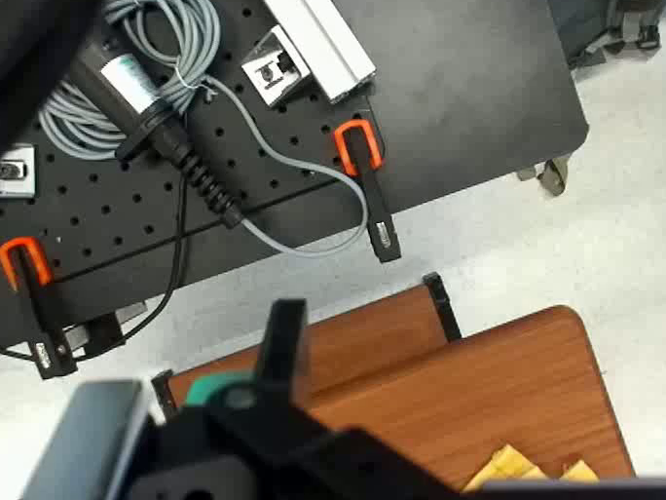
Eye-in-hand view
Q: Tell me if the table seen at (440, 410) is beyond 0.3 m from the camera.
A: yep
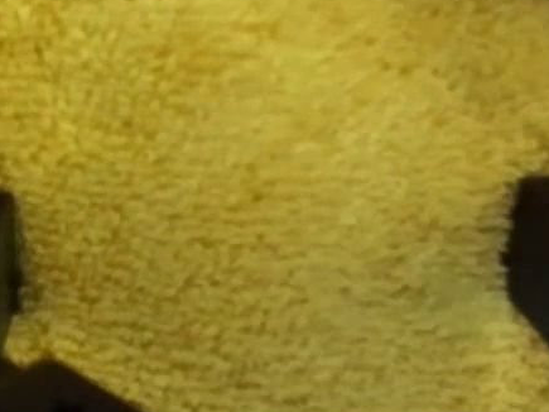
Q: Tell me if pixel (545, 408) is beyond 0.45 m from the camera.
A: nope
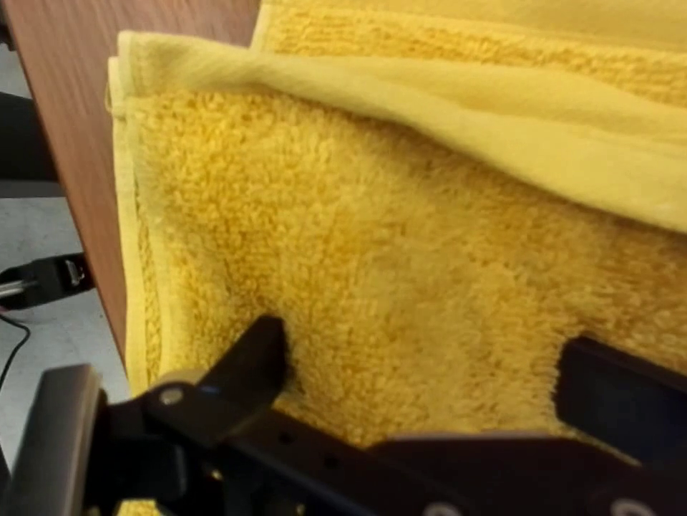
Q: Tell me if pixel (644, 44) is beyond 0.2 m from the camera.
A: nope
